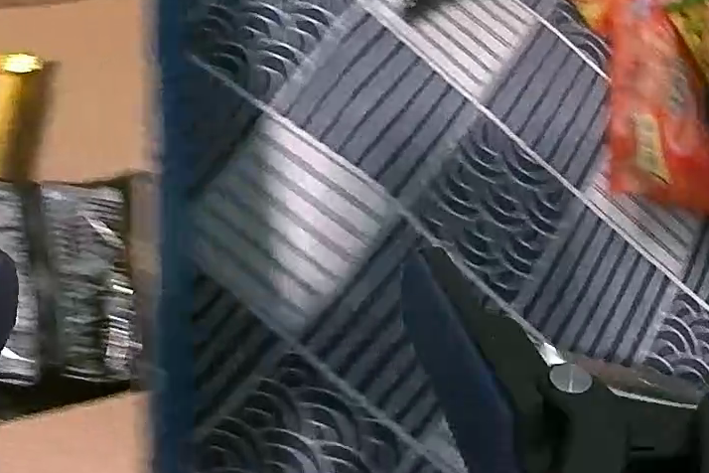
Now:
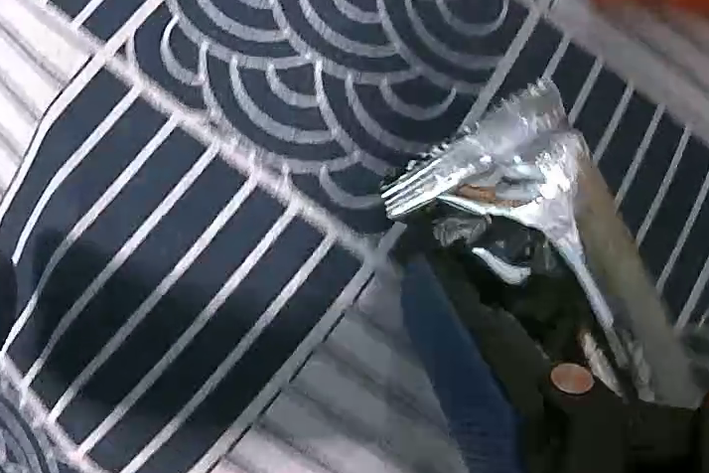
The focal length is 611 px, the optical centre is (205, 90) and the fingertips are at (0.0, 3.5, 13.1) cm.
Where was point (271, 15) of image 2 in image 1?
[469, 193]
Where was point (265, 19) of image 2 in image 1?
[467, 195]
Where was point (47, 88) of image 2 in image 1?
[373, 225]
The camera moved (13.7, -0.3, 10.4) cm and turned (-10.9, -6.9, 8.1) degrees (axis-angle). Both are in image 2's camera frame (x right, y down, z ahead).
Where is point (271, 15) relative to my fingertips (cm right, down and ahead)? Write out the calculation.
Match in image 1: (469, 193)
Lens distortion: too large to triangulate
Depth: about 13.8 cm
Right of the camera = (x - centre x) * depth / focal length = (271 - 205) * 13.8 / 611 = 1.5 cm
Down from the camera = (y - centre y) * depth / focal length = (15 - 90) * 13.8 / 611 = -1.7 cm
Offset = (right, down, depth) - fingertips = (1.5, -1.7, 13.8) - (0.0, 3.5, 13.1) = (1.5, -5.2, 0.7) cm
Between the fingers? no
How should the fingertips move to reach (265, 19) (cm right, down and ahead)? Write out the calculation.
Match in image 1: (467, 195)
Lens distortion: too large to triangulate
Depth: about 13.7 cm
Right of the camera = (x - centre x) * depth / focal length = (265 - 205) * 13.7 / 611 = 1.3 cm
Down from the camera = (y - centre y) * depth / focal length = (19 - 90) * 13.7 / 611 = -1.6 cm
Offset = (right, down, depth) - fingertips = (1.3, -1.6, 13.7) - (0.0, 3.5, 13.1) = (1.3, -5.1, 0.6) cm
Between the fingers? no
